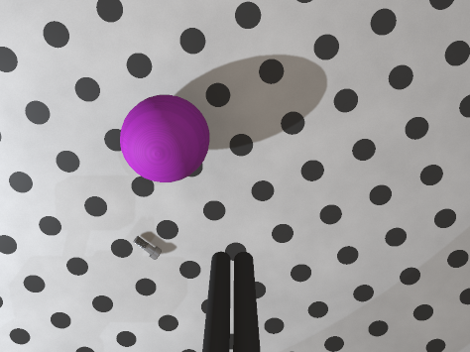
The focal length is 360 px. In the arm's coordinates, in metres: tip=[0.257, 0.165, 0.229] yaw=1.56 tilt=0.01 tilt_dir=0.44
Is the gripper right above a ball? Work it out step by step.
Ball: pixel (165, 138)
Where the gripper would land: (232, 111)
Gap right in the image ~ -0.038 m
Gap up in the image ~ -0.002 m
Image right, in the arm's axes = (cos(yaw), sin(yaw)) = (cos(1.56), sin(1.56)) = (0.011, 1.000)
Image up, in the arm's axes = (-sin(yaw), cos(yaw)) = (-1.000, 0.011)
Move = gap right * image right + gap up * image up = -0.038 * (0.011, 1.000) + (-0.002) * (-1.000, 0.011) = (0.002, -0.038) m
New position = tip + move = (0.257, 0.165) + (0.002, -0.038) = (0.259, 0.127) m
Distance to move = sqrt(0.002**2 + (-0.038)**2) = 0.038 m
Lined up (within 0.02 m)? 0.038 >= 0.02, so no
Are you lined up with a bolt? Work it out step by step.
Bolt: pixel (148, 248)
Where the gripper would land: (232, 111)
Gap right in the image ~ -0.065 m
Gap up in the image ~ -0.109 m
Image right, in the arm's axes = (cos(yaw), sin(yaw)) = (cos(1.56), sin(1.56)) = (0.011, 1.000)
Image up, in the arm's axes = (-sin(yaw), cos(yaw)) = (-1.000, 0.011)
Move = gap right * image right + gap up * image up = -0.065 * (0.011, 1.000) + (-0.109) * (-1.000, 0.011) = (0.108, -0.066) m
New position = tip + move = (0.257, 0.165) + (0.108, -0.066) = (0.365, 0.099) m
Distance to move = sqrt(0.108**2 + (-0.066)**2) = 0.127 m
Lined up (within 0.02 m)? 0.127 >= 0.02, so no
